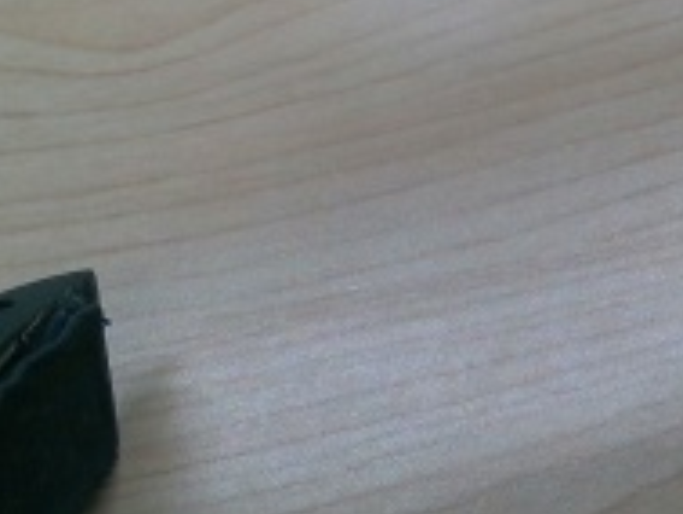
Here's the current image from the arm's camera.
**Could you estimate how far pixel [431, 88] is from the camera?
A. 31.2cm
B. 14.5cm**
B.

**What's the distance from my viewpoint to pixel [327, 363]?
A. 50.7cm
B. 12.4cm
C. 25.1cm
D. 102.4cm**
B.

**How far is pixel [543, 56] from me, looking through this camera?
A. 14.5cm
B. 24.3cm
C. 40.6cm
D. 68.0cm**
A.

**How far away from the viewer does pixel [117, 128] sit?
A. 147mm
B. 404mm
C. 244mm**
A.

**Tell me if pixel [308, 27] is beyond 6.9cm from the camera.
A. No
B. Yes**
B.

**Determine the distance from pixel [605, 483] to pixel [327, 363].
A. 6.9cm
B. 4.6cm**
B.

